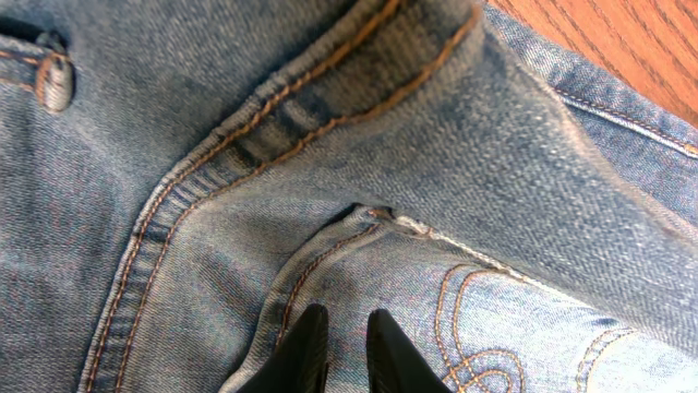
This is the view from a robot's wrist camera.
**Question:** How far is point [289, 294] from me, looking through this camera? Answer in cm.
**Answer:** 11

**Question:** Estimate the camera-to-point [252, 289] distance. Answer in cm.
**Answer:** 11

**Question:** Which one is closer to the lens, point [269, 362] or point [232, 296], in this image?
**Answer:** point [269, 362]

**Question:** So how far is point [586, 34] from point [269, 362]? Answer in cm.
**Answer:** 14

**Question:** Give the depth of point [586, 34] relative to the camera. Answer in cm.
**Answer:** 12

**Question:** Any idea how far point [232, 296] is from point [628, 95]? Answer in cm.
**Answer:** 15

